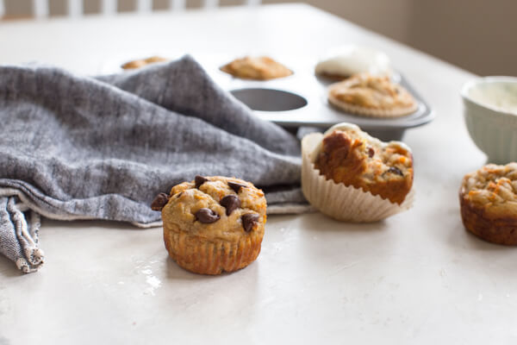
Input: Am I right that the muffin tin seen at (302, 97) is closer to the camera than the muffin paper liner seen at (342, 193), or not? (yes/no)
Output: No.
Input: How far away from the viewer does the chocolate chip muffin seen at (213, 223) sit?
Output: Around 53.8 cm.
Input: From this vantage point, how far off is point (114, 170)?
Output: I'd say 60.6 cm.
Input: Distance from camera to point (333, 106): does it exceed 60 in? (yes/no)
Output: No.
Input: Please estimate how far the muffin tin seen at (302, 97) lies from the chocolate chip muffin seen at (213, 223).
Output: Around 25.2 cm.
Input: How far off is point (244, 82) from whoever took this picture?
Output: Its depth is about 78.9 cm.
